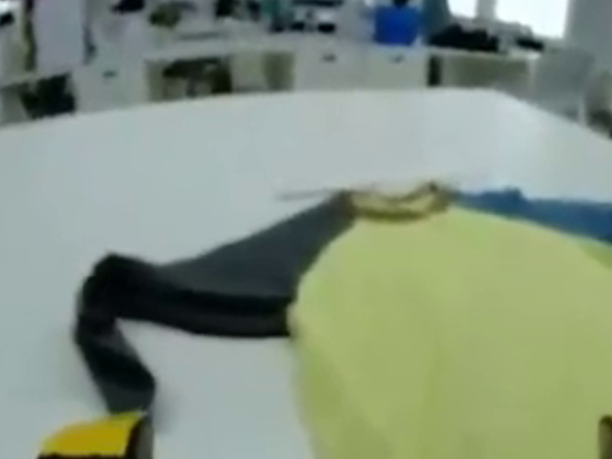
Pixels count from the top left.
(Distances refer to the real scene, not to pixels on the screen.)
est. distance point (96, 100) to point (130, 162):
168.7 centimeters.
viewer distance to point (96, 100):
203.3 centimeters.
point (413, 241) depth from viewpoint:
41.4 centimeters.
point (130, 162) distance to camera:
64.5 centimeters.
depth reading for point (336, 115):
86.0 centimeters.
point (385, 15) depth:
247.4 centimeters.
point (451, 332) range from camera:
30.0 centimeters.
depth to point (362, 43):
257.7 centimeters.
